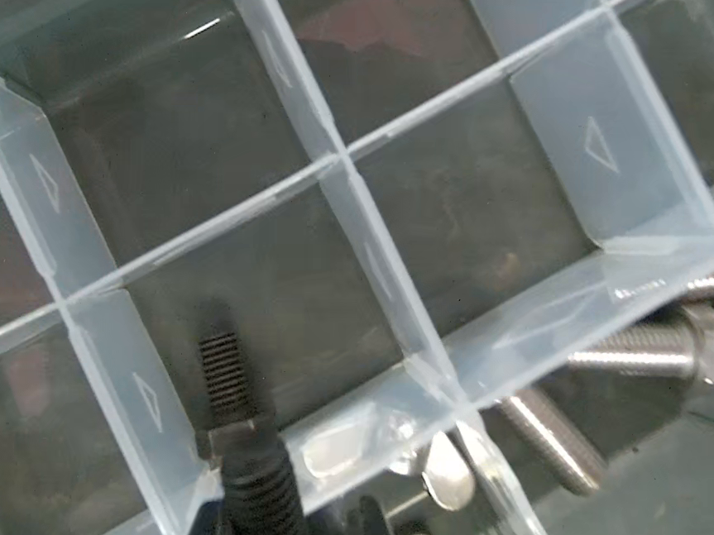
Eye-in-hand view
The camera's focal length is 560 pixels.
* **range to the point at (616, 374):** 20.4 cm
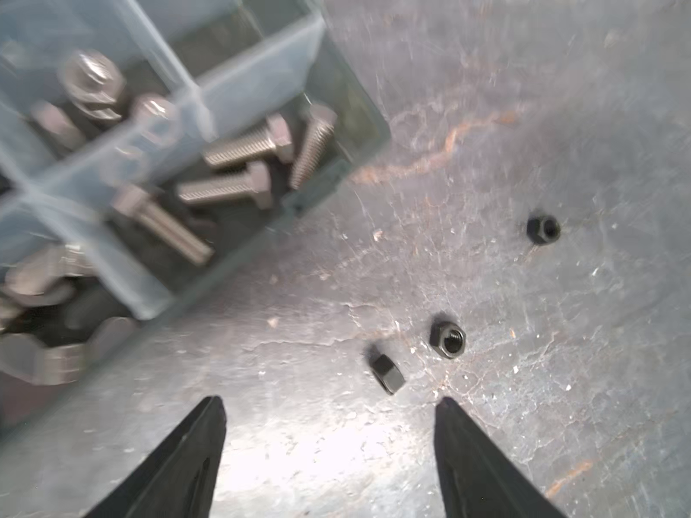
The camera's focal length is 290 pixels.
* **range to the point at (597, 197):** 27.3 cm
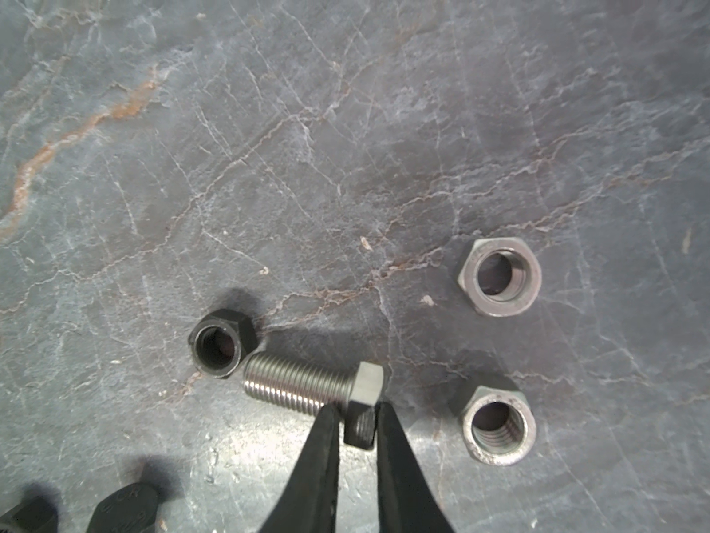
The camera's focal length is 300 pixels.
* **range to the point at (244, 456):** 12.5 cm
